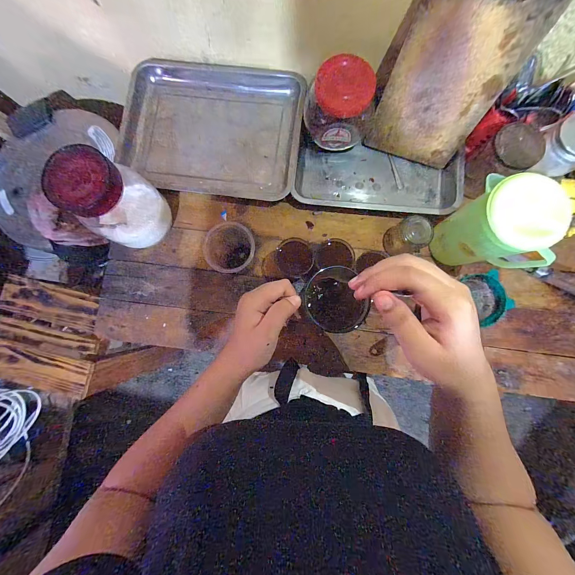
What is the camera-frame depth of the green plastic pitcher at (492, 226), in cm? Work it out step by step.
Edge pixels: (435, 226), (570, 225)
Real size across the view ≈ 22.4 cm
Apparent size = √((570 − 435)² + (226 − 225)²) = 135 px
Focal length ≈ 270 px
Depth = focal length × real size / apparent size = 270 × 22.4 / 135 = 44.8 cm
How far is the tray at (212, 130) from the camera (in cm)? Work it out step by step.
Edge pixels: (122, 117), (299, 139)
Real size across the view ≈ 39.5 cm
Apparent size = √((299 − 122)² + (139 − 117)²) = 178 px
Depth = focal length × real size / apparent size = 270 × 39.5 / 178 = 59.9 cm
